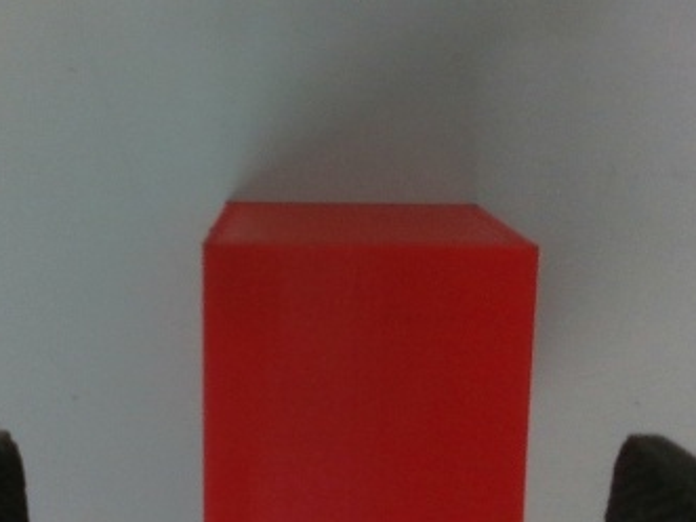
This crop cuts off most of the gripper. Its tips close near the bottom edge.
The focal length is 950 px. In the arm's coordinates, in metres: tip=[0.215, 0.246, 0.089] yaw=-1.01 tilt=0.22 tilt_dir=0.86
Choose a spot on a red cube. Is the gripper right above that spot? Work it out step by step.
Red cube: pixel (364, 384)
Where the gripper would land: (314, 434)
Offset right in the picture ≈ 0.008 m
Offset up in the picture ≈ 0.008 m
Picture right, in the arm's axes = (cos(yaw), sin(yaw)) = (cos(-1.01), sin(-1.01)) = (0.532, -0.847)
Picture up, in the arm's axes = (-sin(yaw), cos(yaw)) = (0.847, 0.532)
Move = offset right · picture right + offset up · picture up = 0.008 · (0.532, -0.847) + 0.008 · (0.847, 0.532) = (0.011, -0.003) m
Target = tip + move = (0.215, 0.246) + (0.011, -0.003) = (0.226, 0.243) m
Distance to move = √(0.011² + (-0.003)²) = 0.011 m
Lined up (within 0.02 m)? 0.011 < 0.02, so yes
